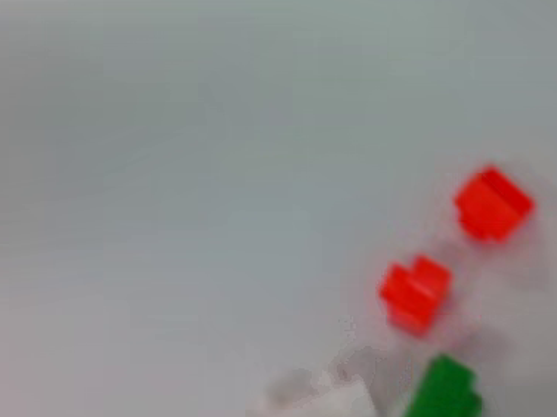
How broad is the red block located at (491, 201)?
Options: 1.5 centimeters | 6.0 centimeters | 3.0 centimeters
1.5 centimeters
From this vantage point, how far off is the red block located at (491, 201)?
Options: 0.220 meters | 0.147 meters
0.220 meters
